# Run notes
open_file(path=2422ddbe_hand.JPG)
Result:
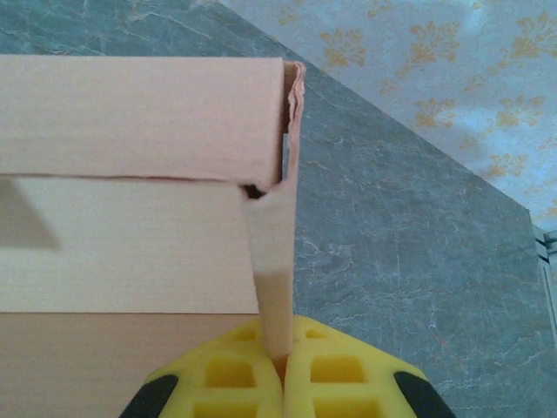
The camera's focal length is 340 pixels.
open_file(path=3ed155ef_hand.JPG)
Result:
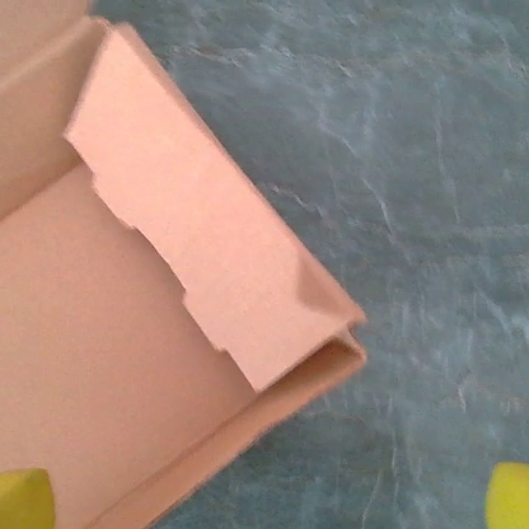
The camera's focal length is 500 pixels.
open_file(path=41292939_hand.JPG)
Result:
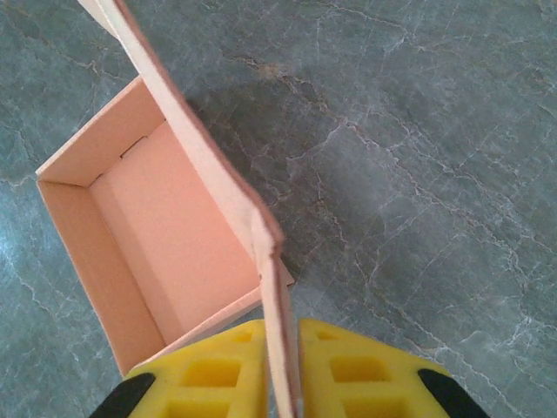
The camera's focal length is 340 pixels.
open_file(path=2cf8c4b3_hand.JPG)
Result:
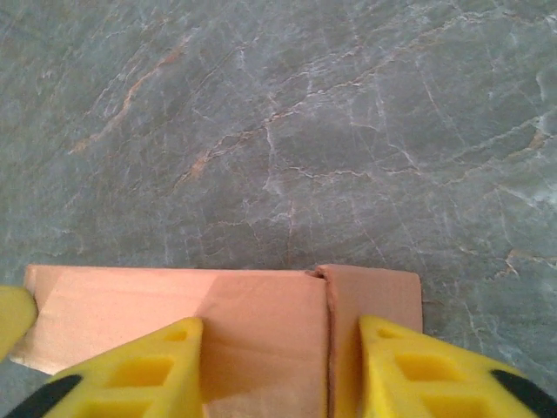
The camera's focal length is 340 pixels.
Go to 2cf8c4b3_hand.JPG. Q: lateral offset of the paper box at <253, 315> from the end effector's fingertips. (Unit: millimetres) It comes to 7 mm to the left.
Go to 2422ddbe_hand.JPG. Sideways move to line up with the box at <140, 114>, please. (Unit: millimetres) Best guess: 26 mm to the left.
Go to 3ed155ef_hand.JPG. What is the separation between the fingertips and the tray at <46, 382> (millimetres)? 95 mm.
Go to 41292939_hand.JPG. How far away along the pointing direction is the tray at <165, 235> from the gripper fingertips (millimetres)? Something like 132 mm.
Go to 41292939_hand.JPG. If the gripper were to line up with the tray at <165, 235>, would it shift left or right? Left, as far as I can tell.
